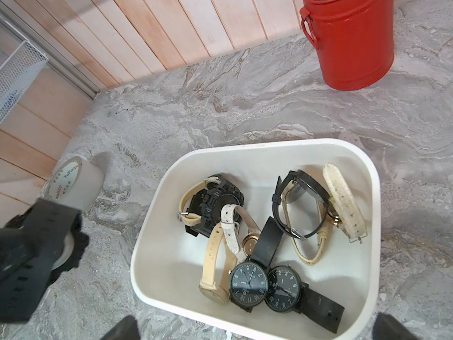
Query: Suppose the black watch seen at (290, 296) leans over sideways onto the tape roll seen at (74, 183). Which side of the black watch should be propped, right or left, camera's view?
Result: left
Query: For an arm entering from the right edge of the camera's view, which of the black watch or the tape roll is first in line?
Result: the black watch
Query: With scissors working down from the picture's top, which of the black watch or the tape roll do they reach first?
Result: the tape roll
Query: Moving straight from the camera at a steady speed, which of the tape roll or the black watch would be reached later?
Result: the tape roll
